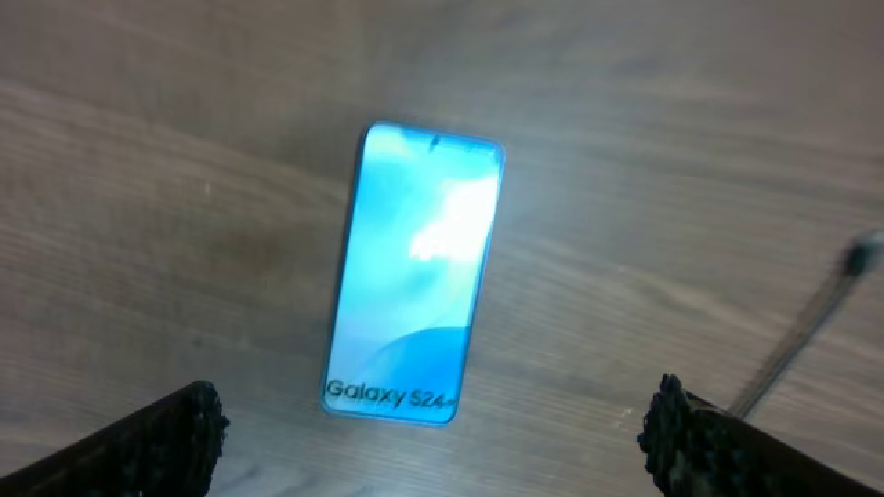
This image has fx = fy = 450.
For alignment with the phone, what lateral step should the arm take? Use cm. left by 1.5 centimetres
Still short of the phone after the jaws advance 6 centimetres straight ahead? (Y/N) Y
